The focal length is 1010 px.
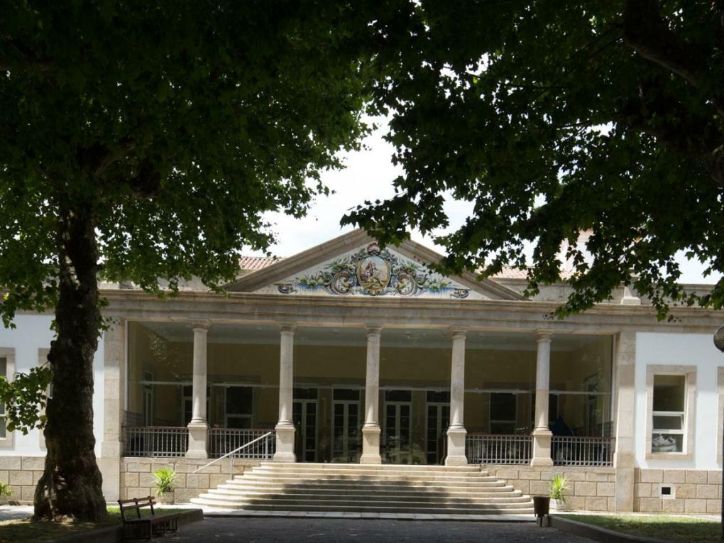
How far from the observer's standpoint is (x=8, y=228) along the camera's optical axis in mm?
17548

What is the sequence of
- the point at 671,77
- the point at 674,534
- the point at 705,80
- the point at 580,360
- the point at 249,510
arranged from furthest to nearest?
1. the point at 580,360
2. the point at 249,510
3. the point at 674,534
4. the point at 671,77
5. the point at 705,80

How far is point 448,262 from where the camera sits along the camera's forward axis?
13555 millimetres

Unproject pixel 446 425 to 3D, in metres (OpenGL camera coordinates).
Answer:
(2.64, -4.84, -31.70)

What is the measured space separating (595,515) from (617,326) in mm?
5922

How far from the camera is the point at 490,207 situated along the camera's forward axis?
13807mm

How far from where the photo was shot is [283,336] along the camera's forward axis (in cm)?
2631

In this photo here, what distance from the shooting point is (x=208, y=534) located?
16.0 meters

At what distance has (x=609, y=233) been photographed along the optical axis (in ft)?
48.0

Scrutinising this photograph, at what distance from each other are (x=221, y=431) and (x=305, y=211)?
9.81m

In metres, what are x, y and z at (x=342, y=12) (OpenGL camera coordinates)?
(-0.19, 2.58, -10.14)

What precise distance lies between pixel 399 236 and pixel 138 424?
18.1 m

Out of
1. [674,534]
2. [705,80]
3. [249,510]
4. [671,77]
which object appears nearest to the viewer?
[705,80]

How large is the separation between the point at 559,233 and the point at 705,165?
3.06 m

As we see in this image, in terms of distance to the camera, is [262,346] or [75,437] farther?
[262,346]

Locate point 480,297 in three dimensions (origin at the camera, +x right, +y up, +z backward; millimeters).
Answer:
(3054, -660, -26074)

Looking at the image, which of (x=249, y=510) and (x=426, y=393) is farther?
(x=426, y=393)

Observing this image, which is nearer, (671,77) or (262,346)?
(671,77)

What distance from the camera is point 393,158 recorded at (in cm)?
1229

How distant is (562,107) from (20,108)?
603cm

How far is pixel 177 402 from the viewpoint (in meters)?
32.4

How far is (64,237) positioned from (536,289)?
7.28 meters

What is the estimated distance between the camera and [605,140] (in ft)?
44.4
